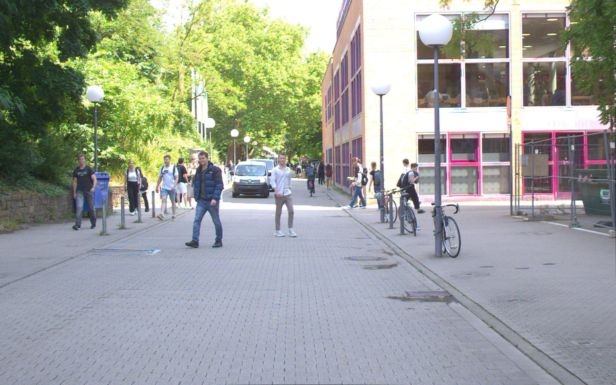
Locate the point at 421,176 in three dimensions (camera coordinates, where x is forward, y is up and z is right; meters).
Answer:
(34.87, 0.38, 3.67)

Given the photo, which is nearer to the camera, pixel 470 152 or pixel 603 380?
pixel 603 380

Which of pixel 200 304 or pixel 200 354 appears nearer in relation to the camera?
pixel 200 354

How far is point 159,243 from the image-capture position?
22085 mm

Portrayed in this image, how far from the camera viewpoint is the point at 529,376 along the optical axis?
813 centimetres

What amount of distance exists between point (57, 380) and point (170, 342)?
73.3 inches

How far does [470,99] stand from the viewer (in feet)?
141

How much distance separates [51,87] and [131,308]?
1869 cm

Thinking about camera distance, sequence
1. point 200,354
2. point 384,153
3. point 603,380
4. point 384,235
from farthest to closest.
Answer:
point 384,153 → point 384,235 → point 200,354 → point 603,380

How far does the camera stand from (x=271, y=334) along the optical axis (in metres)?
10.1

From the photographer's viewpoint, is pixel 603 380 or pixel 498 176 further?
pixel 498 176

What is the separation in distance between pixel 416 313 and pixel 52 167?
21.6 m

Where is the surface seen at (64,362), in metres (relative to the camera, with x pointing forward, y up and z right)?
(8.58, -1.35, -1.88)

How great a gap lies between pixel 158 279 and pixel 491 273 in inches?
181

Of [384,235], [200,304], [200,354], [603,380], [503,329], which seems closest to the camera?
[603,380]

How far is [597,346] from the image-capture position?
9063 millimetres

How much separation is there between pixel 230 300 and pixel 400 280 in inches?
123

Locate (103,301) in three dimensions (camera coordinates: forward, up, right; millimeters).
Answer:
(12693, -1290, -2337)

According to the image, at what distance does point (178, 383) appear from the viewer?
7785mm

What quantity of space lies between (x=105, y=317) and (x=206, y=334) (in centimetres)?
159

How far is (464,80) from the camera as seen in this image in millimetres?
52882

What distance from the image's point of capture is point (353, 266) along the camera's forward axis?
56.6ft

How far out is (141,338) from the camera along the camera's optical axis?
989 cm
